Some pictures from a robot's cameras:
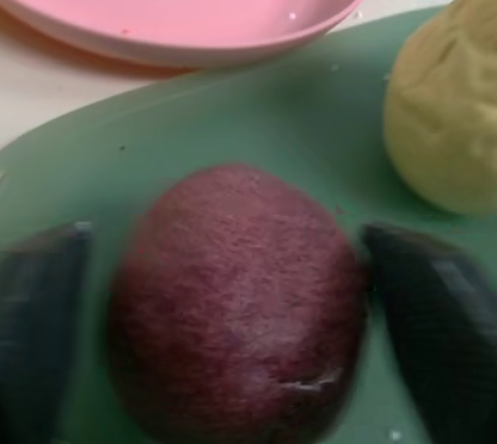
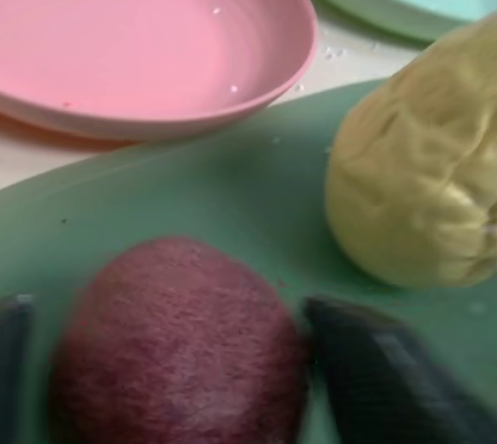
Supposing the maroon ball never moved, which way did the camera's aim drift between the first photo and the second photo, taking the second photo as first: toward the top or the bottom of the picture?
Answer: the bottom
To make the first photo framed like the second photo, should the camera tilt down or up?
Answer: up
